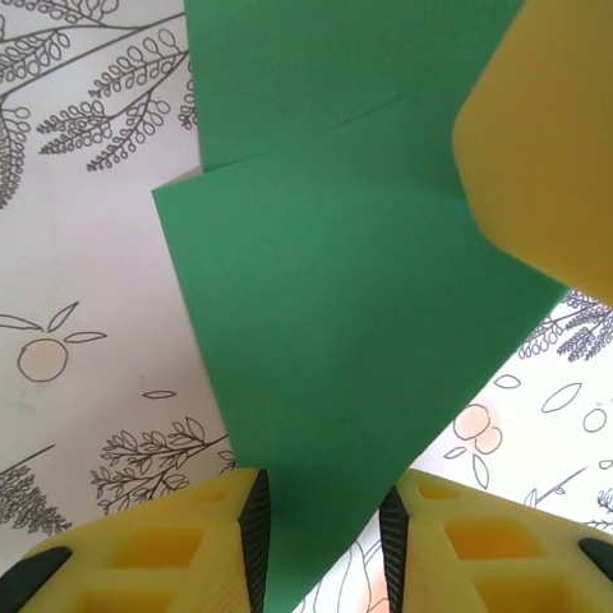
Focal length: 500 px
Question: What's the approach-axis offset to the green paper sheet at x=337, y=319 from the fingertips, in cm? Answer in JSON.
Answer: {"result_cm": 1.5}

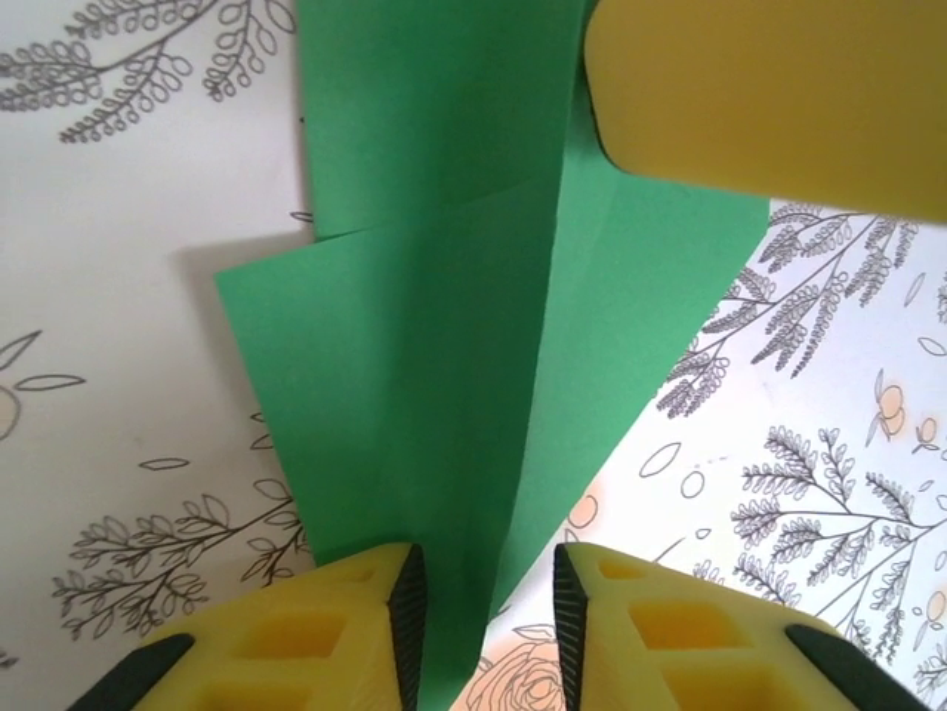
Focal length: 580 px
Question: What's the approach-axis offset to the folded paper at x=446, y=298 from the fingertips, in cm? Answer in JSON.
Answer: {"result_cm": 1.7}

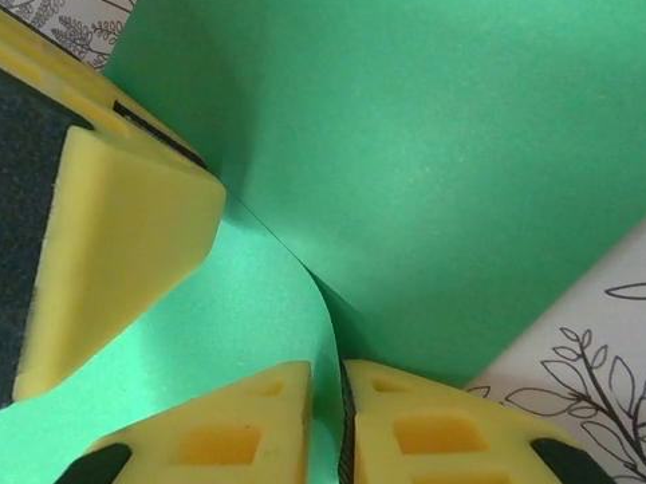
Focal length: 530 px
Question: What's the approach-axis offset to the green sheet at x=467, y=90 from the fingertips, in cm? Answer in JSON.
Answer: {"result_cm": 0.8}

